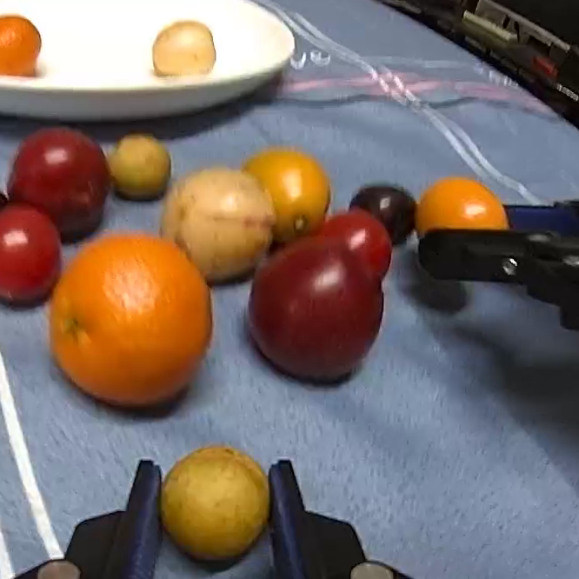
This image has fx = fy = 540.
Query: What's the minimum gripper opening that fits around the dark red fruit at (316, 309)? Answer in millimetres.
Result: 41
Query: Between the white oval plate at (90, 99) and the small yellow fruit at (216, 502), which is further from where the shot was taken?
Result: white oval plate
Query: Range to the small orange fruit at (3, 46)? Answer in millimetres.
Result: 239
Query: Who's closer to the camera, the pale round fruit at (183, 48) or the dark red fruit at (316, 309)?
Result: dark red fruit
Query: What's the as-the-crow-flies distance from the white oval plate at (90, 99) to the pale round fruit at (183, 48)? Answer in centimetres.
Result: 8.4
